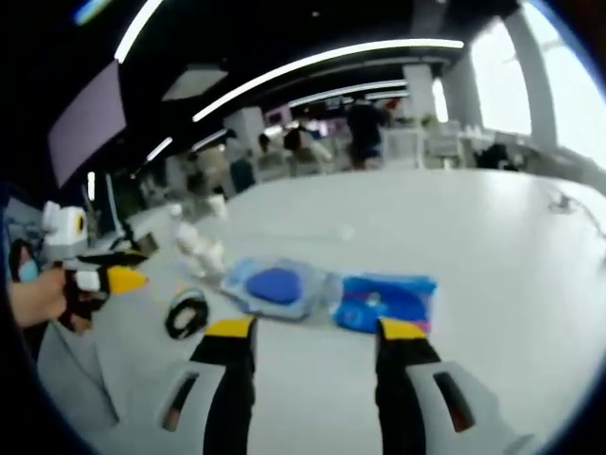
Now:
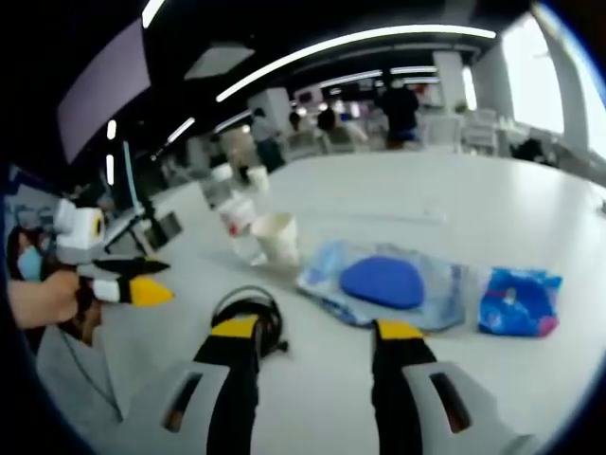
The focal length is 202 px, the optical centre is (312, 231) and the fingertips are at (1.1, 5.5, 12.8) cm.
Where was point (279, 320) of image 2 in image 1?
[204, 310]
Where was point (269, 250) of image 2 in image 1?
[204, 265]
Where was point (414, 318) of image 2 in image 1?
[285, 310]
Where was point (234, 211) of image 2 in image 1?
[183, 236]
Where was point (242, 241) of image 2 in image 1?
[190, 258]
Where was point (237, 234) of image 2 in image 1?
[186, 253]
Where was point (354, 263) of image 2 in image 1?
[258, 273]
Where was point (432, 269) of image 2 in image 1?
[311, 276]
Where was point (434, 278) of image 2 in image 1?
[311, 282]
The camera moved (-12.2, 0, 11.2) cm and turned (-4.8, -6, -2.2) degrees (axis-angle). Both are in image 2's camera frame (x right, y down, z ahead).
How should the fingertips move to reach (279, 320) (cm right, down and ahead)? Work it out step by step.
Match in image 1: (204, 310)
Lens distortion: too large to triangulate
Estimated depth ≈ 21.7 cm
Right of the camera ≈ -3.9 cm
Down from the camera ≈ 10.5 cm
From the fingertips = (right, down, depth) − fingertips = (-3.9, 10.5, 21.7) − (1.1, 5.5, 12.8) = (-5.0, 5.0, 8.9) cm
If I closed now, would that point be between the fingertips? no
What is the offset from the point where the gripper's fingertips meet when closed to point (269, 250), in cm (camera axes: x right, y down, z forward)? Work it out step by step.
Match in image 1: (204, 265)
Lens distortion: too large to triangulate
Estimated depth ≈ 27.8 cm
Right of the camera = (x − centre x) × depth ÷ focal length = (269 − 312) × 27.8 ÷ 202 = -5.9 cm
Down from the camera = (y − centre y) × depth ÷ focal length = (250 − 231) × 27.8 ÷ 202 = 2.6 cm
From the fingertips = (right, down, depth) − fingertips = (-5.9, 2.6, 27.8) − (1.1, 5.5, 12.8) = (-7.0, -2.9, 15.0) cm
If I closed now, would that point be between the fingertips? no
